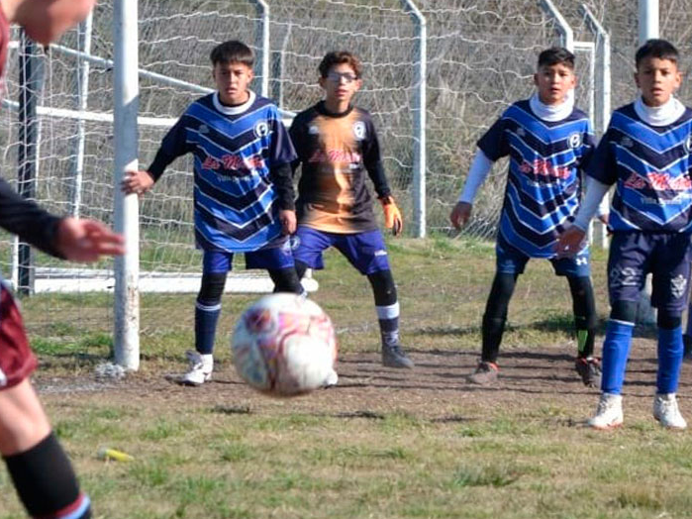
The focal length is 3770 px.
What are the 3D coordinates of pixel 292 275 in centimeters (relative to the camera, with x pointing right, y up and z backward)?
(-27, -8, -1904)

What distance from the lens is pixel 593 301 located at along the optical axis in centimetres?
1913

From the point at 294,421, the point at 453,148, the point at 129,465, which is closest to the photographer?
the point at 129,465

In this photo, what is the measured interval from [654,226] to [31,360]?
799 centimetres

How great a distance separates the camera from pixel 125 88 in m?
18.7

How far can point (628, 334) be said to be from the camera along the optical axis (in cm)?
1599

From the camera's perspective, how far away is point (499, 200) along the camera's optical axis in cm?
3450

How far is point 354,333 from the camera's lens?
2305 centimetres

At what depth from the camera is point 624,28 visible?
111 ft

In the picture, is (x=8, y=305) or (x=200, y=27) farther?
(x=200, y=27)

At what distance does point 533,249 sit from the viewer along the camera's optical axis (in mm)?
19103

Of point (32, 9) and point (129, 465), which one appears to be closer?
point (32, 9)

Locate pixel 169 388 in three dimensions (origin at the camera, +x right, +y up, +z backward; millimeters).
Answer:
(-835, -613, -17928)

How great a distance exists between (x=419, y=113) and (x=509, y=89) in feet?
11.0

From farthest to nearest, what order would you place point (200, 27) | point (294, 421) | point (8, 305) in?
point (200, 27)
point (294, 421)
point (8, 305)

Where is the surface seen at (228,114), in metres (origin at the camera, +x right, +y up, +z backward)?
(-0.58, 0.71, -18.55)

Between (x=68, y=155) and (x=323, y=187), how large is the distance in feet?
22.2

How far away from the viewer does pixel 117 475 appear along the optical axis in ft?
41.7

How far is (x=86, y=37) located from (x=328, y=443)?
47.2 feet

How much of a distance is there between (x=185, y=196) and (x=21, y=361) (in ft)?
67.1

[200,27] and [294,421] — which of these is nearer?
[294,421]

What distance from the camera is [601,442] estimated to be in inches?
585

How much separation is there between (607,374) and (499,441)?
1177 millimetres
